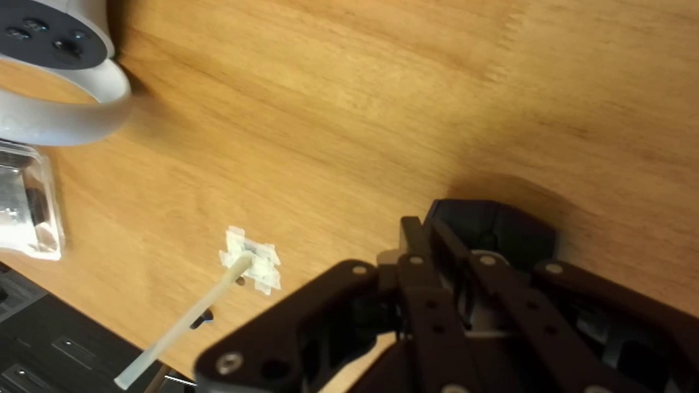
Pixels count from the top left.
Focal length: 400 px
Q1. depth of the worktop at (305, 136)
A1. 20.9 cm

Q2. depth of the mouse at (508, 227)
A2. 16.9 cm

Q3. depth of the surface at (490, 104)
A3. 16.6 cm

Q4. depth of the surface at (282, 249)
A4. 25.0 cm

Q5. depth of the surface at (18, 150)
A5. 30.5 cm

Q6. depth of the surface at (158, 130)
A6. 25.1 cm

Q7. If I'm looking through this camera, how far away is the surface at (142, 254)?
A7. 31.6 cm

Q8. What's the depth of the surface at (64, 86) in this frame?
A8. 26.9 cm

